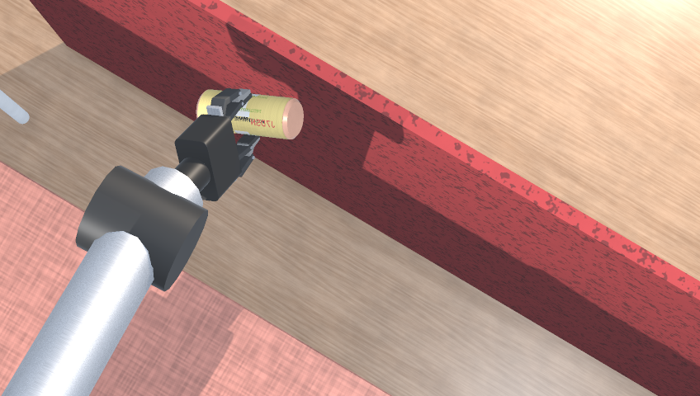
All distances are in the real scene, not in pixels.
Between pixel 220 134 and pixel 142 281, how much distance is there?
0.24 meters

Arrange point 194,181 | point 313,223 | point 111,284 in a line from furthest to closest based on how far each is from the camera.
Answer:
point 313,223 → point 194,181 → point 111,284

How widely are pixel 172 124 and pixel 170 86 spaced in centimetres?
32.2

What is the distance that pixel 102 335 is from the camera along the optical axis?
1.47m

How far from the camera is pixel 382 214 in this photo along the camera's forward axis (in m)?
2.56

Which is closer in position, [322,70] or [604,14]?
[322,70]

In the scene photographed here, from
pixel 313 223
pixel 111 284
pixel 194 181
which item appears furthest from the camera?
pixel 313 223

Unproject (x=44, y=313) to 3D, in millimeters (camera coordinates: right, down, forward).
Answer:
(-431, 164, 1938)

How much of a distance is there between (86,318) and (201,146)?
0.28m

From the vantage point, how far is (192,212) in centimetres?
155.4

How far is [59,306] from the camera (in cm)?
148.6

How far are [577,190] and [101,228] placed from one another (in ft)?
4.99

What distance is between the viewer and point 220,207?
9.345 feet

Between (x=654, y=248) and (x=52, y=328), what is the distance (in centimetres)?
167.6

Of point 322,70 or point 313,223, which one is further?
point 313,223

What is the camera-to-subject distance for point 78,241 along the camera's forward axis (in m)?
1.56

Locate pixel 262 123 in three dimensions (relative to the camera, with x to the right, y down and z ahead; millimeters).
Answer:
(-110, -95, 1742)

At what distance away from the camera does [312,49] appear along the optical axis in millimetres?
2893

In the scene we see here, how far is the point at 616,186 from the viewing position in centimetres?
286.1

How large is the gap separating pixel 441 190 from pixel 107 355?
2.097 feet

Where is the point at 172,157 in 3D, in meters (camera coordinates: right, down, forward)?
(-0.370, -0.083, 2.861)

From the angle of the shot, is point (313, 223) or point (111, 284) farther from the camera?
point (313, 223)

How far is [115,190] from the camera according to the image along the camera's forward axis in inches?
60.71
